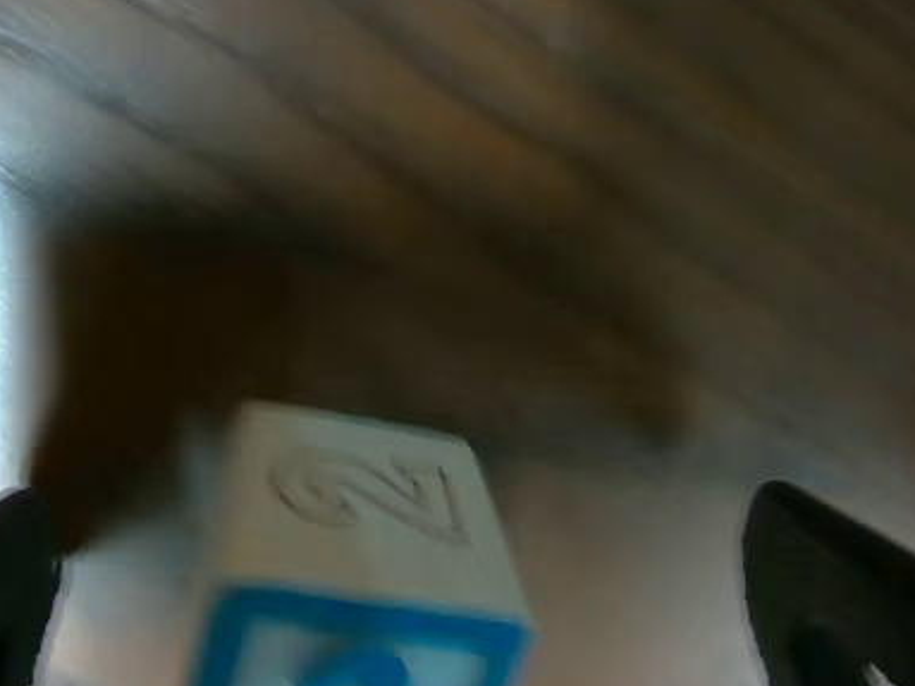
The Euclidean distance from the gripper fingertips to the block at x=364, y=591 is 1 inch.
